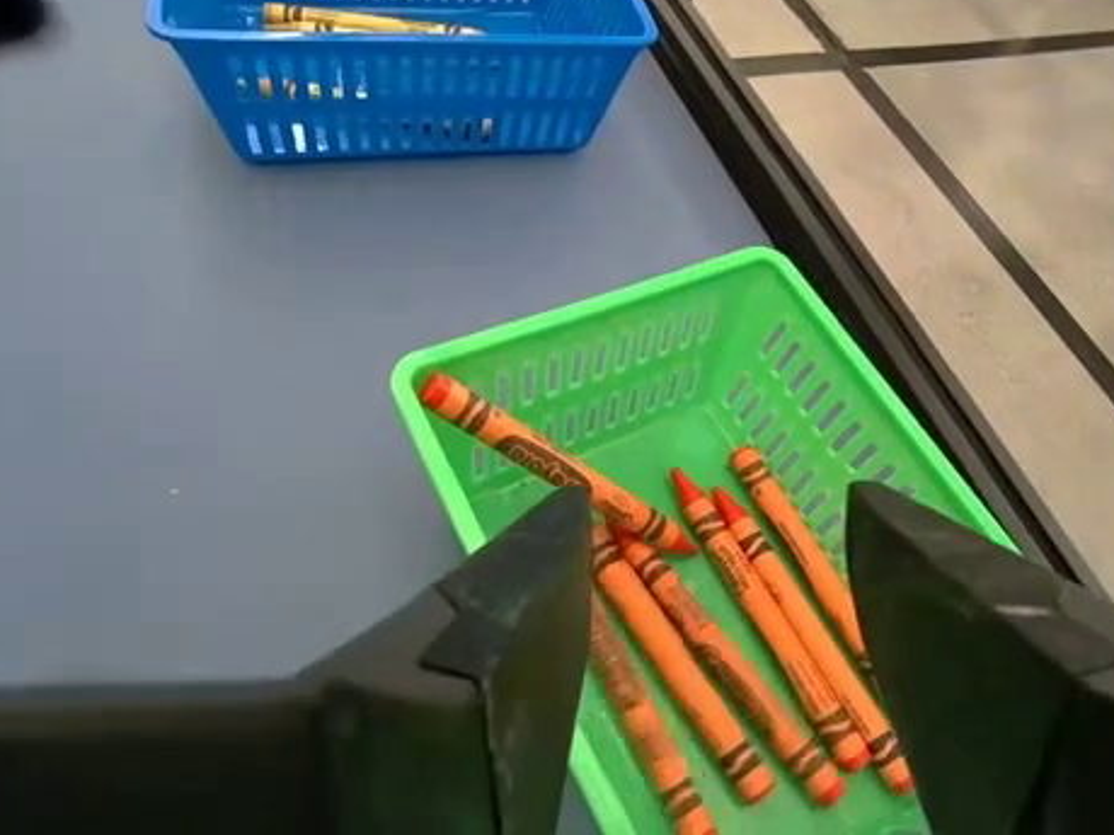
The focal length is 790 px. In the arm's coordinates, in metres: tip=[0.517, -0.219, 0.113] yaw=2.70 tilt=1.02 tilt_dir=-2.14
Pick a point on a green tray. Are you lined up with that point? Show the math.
Green tray: pixel (594, 349)
Spot straight below the gripper: (592, 731)
Gap right in the image ≈ -0.011 m
Gap up in the image ≈ 0.081 m
Image right, in the arm's axes = (cos(yaw), sin(yaw)) = (cos(2.70), sin(2.70)) = (-0.904, 0.427)
Image up, in the arm's axes = (-sin(yaw), cos(yaw)) = (-0.427, -0.904)
Move = gap right × image right + gap up × image up = -0.011 × (-0.904, 0.427) + 0.081 × (-0.427, -0.904) = (-0.025, -0.078) m
New position = tip + move = (0.517, -0.219) + (-0.025, -0.078) = (0.492, -0.297) m
Distance to move = √((-0.025)² + (-0.078)²) = 0.082 m
Lined up (within 0.02 m)? 0.082 ≥ 0.02, so no
